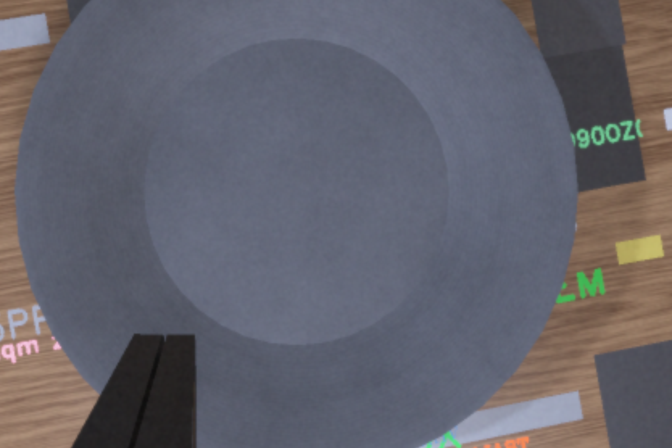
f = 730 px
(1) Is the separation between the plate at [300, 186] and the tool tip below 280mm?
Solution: Yes.
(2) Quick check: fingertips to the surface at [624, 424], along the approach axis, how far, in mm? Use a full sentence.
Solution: The surface at [624, 424] lies ahead of the gripper tips, along the gripper axis, by 168mm.
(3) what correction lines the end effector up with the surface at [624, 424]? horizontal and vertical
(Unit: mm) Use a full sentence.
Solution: For the TCP to aim directly at the surface at [624, 424], the required in-plane correction is 182mm to the right and 142mm down.
